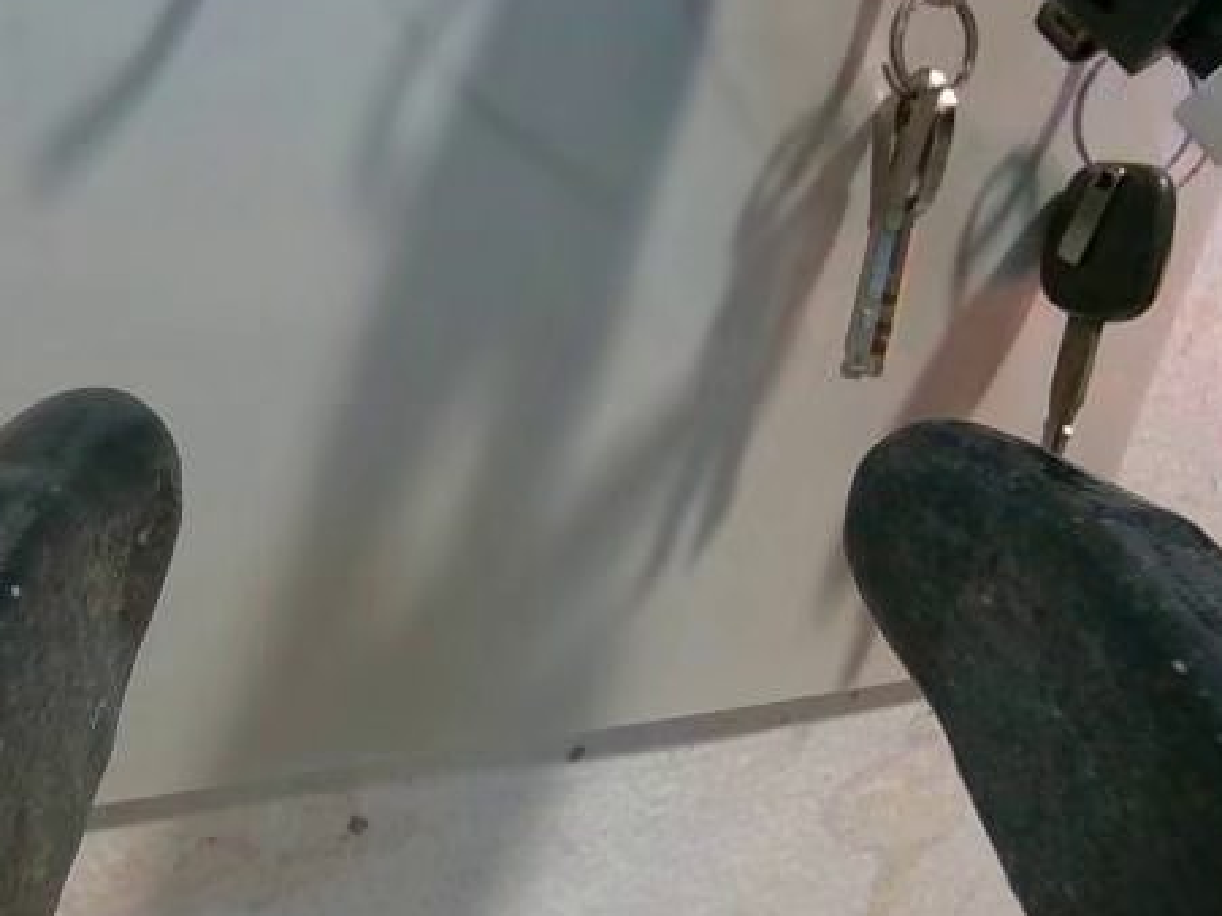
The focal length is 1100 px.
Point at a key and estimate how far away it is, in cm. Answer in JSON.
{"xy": [911, 123], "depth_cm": 21.1}
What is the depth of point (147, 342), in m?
0.181
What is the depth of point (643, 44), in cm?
19.9
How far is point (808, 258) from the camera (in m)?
0.232
